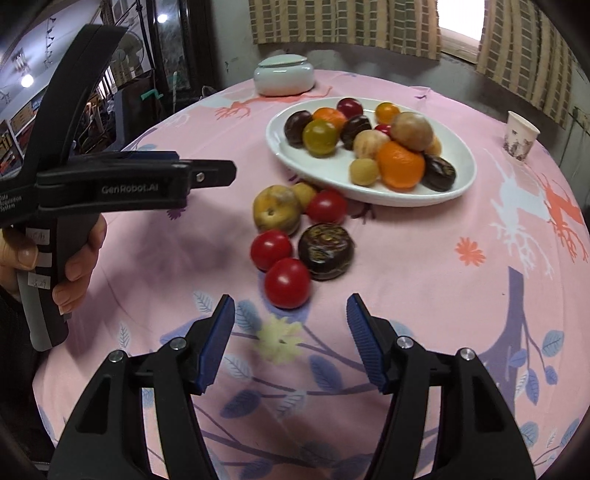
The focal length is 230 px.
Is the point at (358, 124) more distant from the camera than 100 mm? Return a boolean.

True

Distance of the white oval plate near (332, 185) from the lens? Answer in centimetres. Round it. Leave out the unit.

17

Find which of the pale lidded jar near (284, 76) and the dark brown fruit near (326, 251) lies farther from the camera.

pale lidded jar

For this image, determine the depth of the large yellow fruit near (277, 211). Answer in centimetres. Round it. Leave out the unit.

17

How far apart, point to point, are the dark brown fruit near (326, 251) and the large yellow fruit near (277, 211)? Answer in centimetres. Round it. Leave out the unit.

5

